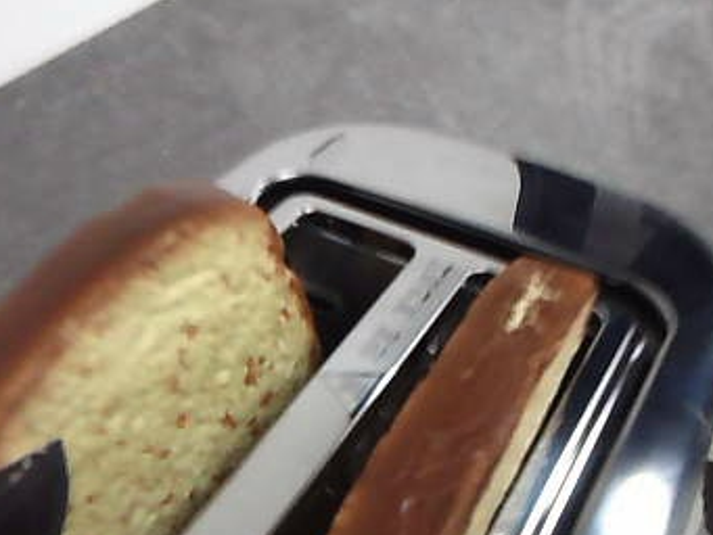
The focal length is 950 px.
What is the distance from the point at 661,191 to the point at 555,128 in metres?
0.090

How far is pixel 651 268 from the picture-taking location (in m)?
0.248

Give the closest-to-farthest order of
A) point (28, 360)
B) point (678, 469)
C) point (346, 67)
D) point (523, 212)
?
point (28, 360) → point (678, 469) → point (523, 212) → point (346, 67)

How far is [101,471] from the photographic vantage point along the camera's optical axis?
19.6 cm

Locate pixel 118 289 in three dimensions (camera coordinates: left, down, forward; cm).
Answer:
(4.8, 0.4, 19.3)

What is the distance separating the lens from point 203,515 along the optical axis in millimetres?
110

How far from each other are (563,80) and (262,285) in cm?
50.0

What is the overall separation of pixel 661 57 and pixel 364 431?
1.844 feet

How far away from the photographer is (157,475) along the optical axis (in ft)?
0.691

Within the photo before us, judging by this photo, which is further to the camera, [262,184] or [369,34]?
[369,34]

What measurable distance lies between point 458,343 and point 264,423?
78 mm

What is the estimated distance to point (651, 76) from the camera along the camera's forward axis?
678 millimetres

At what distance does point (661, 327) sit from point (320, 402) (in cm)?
8.7

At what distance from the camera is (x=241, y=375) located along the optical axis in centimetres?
22.9

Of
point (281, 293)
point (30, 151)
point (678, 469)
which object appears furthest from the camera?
point (30, 151)

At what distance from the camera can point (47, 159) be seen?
0.623m

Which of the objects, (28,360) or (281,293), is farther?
(281,293)

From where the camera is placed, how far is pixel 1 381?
178mm

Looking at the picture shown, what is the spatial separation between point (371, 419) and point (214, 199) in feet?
0.205

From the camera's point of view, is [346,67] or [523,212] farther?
[346,67]

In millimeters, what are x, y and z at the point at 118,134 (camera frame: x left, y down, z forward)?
(159, -89, 645)

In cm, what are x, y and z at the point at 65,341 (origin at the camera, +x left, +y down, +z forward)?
(5.6, 1.4, 18.5)

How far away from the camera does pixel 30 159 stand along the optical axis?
2.045 ft
